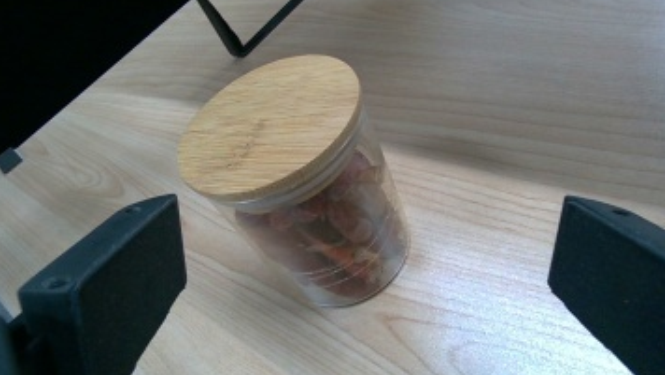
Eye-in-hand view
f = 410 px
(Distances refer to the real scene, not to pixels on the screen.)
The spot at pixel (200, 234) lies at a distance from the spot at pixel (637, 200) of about 17.4cm.
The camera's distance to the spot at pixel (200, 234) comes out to 19.4cm.
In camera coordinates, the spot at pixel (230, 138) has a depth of 11.0cm.
